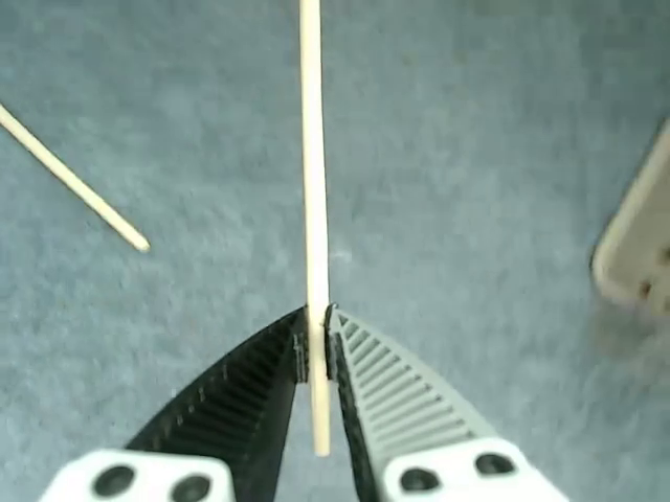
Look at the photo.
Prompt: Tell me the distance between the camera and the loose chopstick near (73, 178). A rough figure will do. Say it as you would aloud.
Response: Twenty-one centimetres.

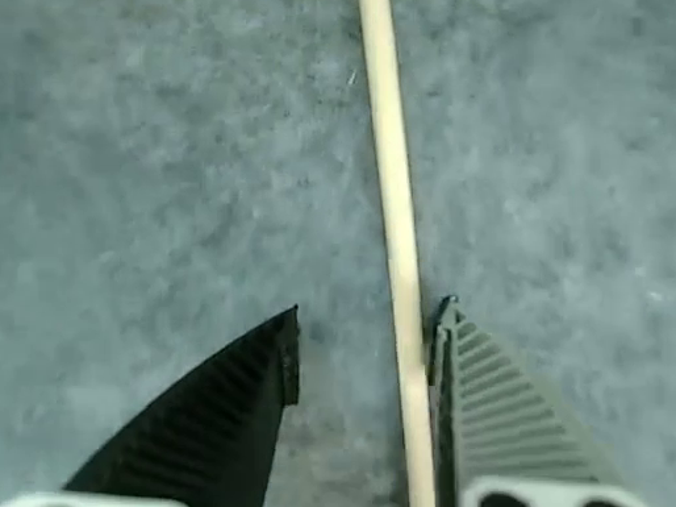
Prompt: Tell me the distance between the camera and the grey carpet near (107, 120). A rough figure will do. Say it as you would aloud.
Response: Twelve centimetres.

